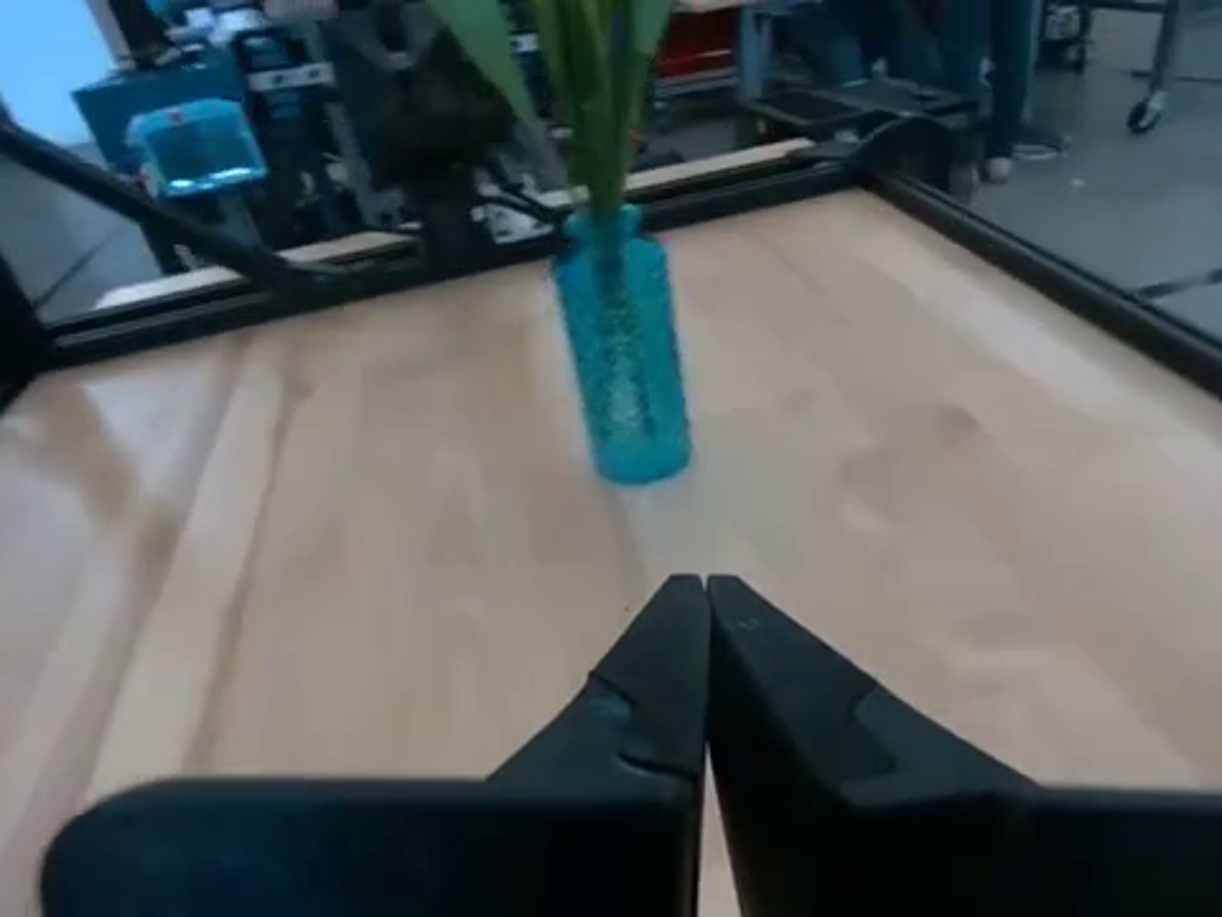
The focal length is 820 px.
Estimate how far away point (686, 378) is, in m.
0.505
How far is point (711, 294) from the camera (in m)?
0.602
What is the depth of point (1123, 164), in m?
2.974
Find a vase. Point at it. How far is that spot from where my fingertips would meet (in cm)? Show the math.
Where the fingertips would meet: at (710, 604), depth ≈ 10.9 cm
Vase: at (609, 268), depth ≈ 37.1 cm
Ahead = object depth − fingertip depth = 37.1 − 10.9 = 26.2 cm
Right of the fingertips ≈ -2.0 cm
Down from the fingertips ≈ -10.7 cm
Distance = √(ahead² + right² + down²) = √(26.2² + (-2.0)² + (-10.7)²) = 28.4 cm
